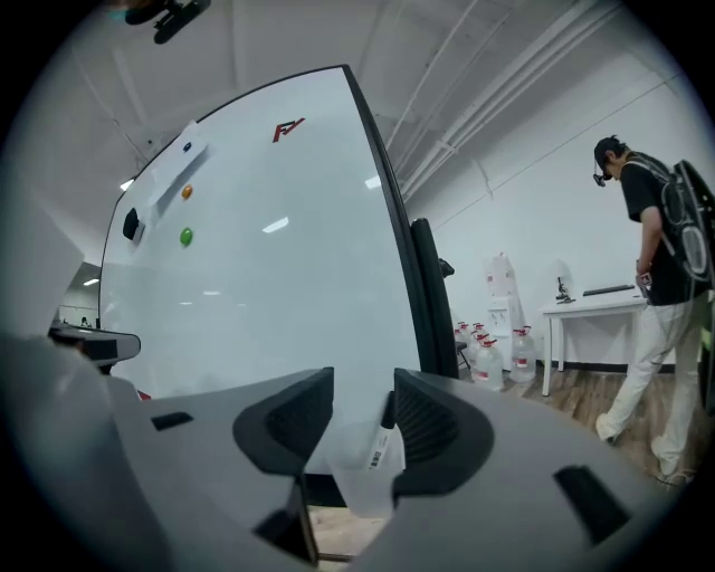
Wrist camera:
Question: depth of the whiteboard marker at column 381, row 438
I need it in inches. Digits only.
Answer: 6.5

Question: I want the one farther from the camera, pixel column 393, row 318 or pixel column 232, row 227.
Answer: pixel column 232, row 227

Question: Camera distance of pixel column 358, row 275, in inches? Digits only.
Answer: 7.5

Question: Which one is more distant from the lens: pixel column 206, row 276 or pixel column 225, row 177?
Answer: pixel column 225, row 177

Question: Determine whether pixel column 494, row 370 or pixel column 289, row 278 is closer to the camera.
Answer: pixel column 289, row 278

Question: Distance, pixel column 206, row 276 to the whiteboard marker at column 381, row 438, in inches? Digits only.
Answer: 12.6

